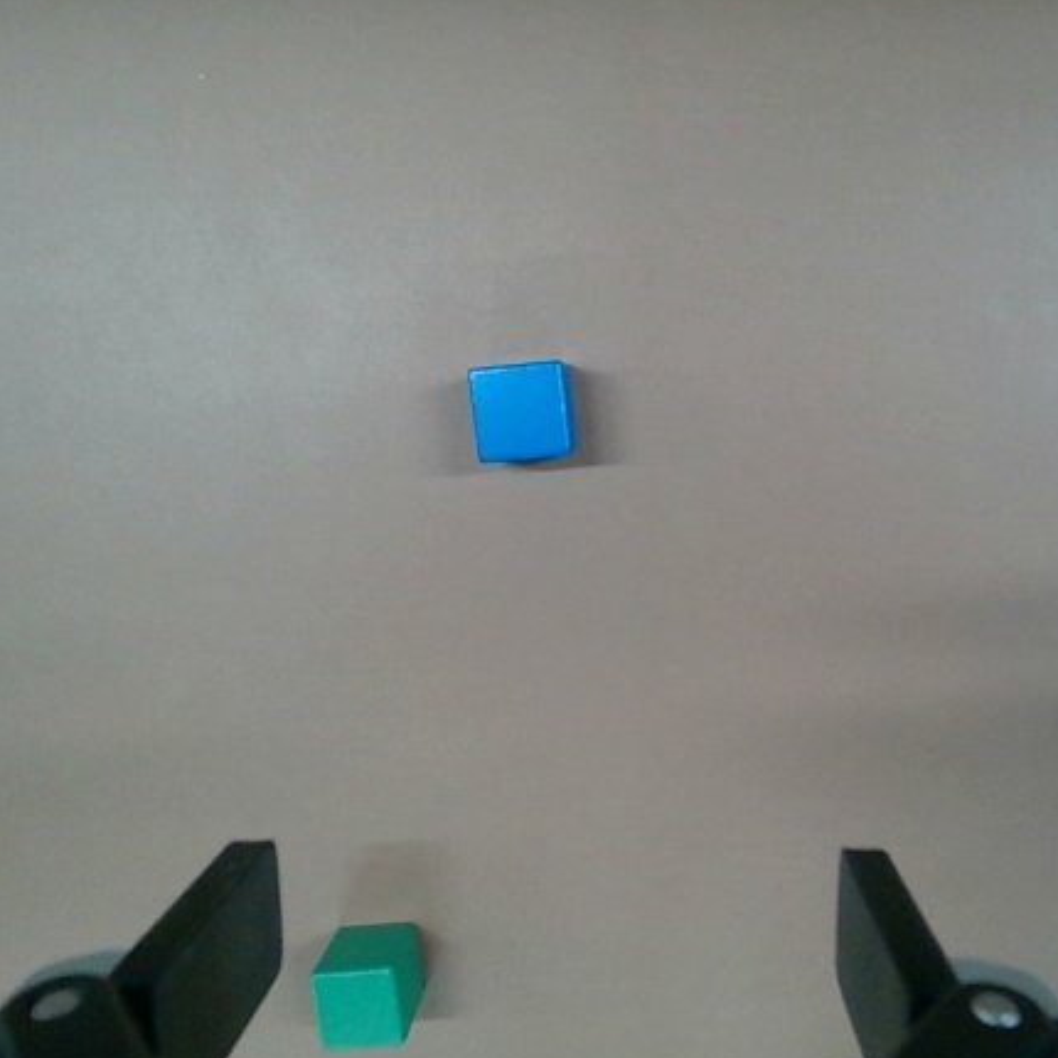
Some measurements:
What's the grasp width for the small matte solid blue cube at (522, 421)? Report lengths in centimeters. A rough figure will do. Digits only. 5
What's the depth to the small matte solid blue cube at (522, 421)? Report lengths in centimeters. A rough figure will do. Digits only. 50
